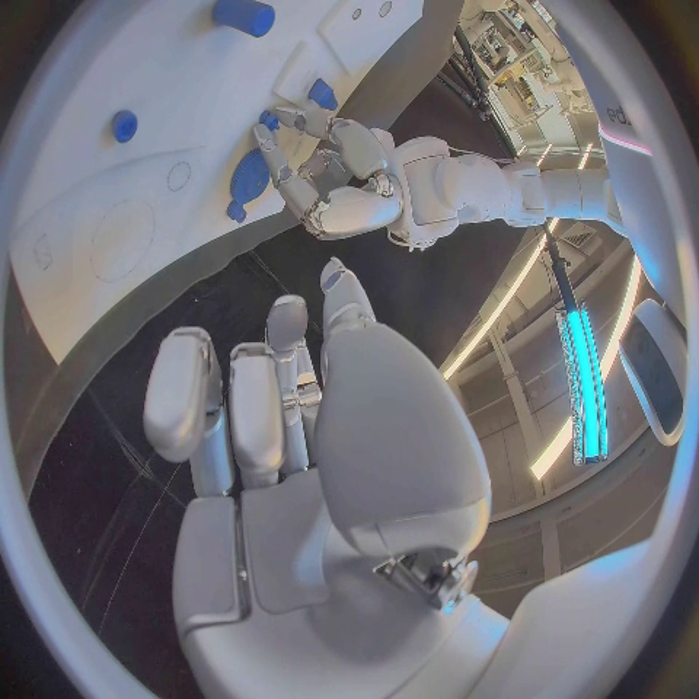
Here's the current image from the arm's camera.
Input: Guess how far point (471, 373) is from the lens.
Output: 8.7 ft
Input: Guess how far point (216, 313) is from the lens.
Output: 2.1 ft
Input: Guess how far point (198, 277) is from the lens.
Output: 0.8 ft
